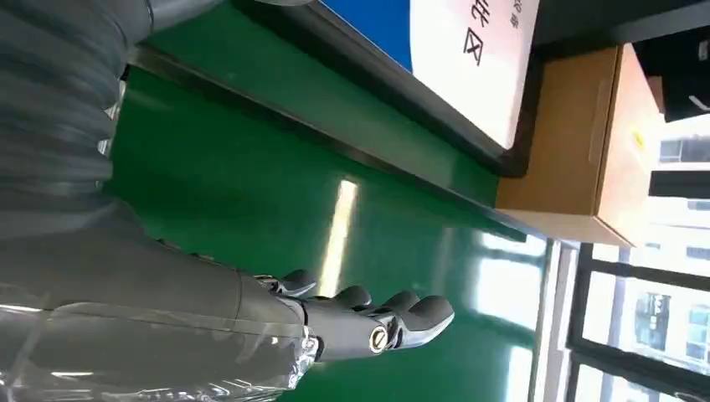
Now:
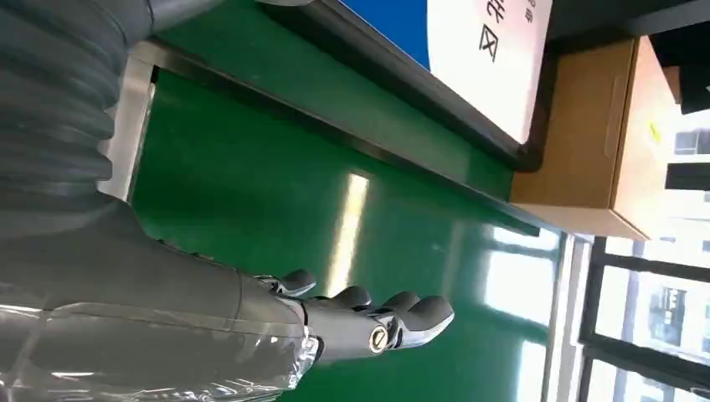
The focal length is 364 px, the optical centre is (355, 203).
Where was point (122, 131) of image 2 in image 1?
hidden
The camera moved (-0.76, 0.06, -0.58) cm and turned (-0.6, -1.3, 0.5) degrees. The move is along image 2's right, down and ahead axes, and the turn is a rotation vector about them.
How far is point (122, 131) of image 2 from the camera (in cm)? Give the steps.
In image 1: hidden, so can't triangulate
Depth by eye ~ 19.6 cm
